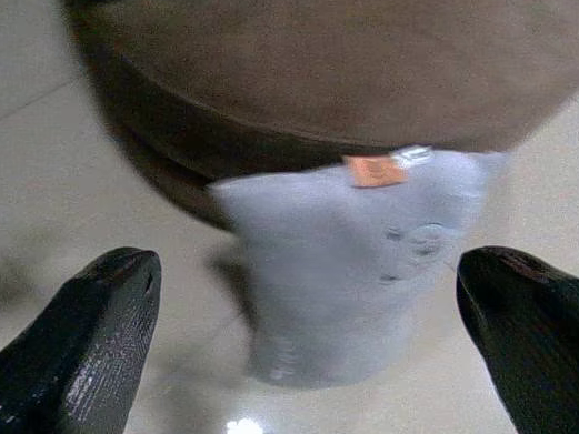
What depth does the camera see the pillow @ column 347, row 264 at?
About 45.5 cm.
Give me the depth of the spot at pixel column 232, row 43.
Estimated at 46.1 cm.
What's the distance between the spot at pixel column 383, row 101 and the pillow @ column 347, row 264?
Looks like 17.1 cm.
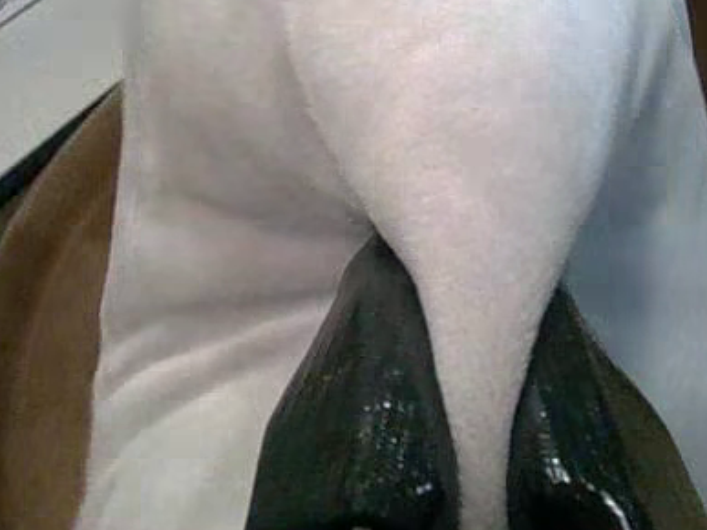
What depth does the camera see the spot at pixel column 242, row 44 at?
About 10.4 cm.
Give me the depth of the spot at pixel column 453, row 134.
Estimated at 7.5 cm.
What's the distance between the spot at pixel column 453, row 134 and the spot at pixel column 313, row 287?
Looks like 4.6 cm.
